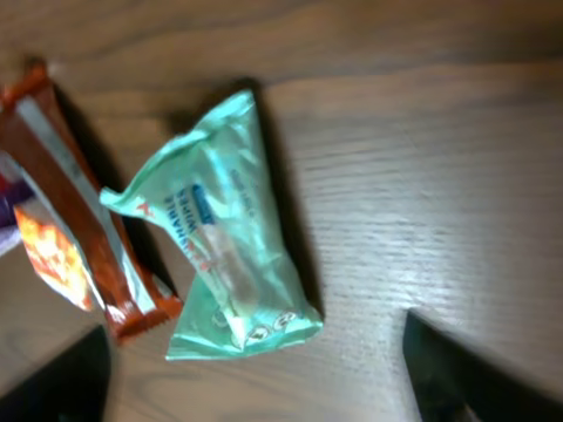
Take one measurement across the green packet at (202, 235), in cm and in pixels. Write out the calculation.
True span ≈ 10.7 cm
Edges: (173, 139), (240, 356)
Span in the image = sqrt((240 - 173)^2 + (356 - 139)^2) = 227 px
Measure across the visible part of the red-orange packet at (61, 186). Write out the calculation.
True span ≈ 16.3 cm
Edges: (6, 91), (145, 329)
Span in the image = sqrt((145 - 6)^2 + (329 - 91)^2) = 276 px
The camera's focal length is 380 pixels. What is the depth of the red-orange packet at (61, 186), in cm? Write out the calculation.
Depth = focal length * true span / span in the image = 380 * 16.3 / 276 = 22.4 cm
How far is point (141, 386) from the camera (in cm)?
33.5
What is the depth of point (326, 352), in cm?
21.6
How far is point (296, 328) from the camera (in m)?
0.187
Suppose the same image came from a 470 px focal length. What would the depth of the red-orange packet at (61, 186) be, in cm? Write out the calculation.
Depth = focal length * true span / span in the image = 470 * 16.3 / 276 = 27.8 cm
